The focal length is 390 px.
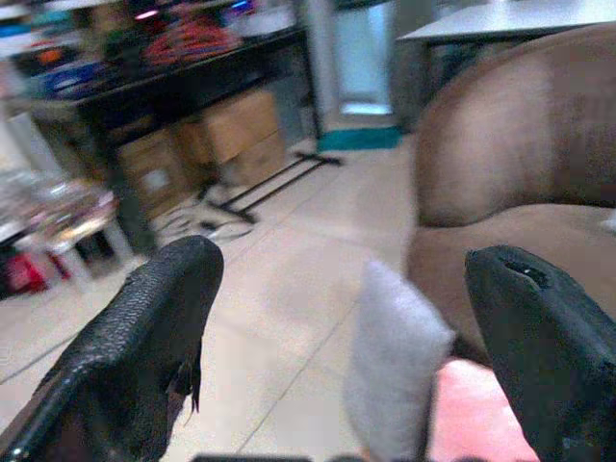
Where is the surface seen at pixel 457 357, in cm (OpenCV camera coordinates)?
(25.7, 22.9, 70.6)

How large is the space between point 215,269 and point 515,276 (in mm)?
63

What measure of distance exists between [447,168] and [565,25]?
0.515 meters

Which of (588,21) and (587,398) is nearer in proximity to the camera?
(587,398)

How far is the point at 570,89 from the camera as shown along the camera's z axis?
34.04 inches

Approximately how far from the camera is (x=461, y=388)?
2.131 feet

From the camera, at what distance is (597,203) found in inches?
35.68

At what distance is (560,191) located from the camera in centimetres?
92.5

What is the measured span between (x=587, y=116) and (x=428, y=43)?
1.681 feet

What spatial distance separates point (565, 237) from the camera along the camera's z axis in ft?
2.636

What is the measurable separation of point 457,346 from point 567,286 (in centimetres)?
70.8

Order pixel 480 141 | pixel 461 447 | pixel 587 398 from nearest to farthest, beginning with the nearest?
pixel 587 398, pixel 461 447, pixel 480 141

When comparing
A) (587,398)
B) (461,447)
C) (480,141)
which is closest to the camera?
(587,398)

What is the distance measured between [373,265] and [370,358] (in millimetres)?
194

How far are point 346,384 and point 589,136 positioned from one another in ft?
2.520

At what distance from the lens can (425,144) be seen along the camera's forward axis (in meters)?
0.868

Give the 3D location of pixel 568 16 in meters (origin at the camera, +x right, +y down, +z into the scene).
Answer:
(0.688, -0.579, 1.068)

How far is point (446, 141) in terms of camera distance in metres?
0.852

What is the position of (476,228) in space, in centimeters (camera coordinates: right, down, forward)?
(36.7, -0.3, 88.9)

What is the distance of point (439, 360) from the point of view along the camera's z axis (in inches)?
26.76

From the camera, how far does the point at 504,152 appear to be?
888mm

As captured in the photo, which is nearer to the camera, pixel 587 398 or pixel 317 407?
pixel 587 398

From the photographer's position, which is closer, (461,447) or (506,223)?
(461,447)
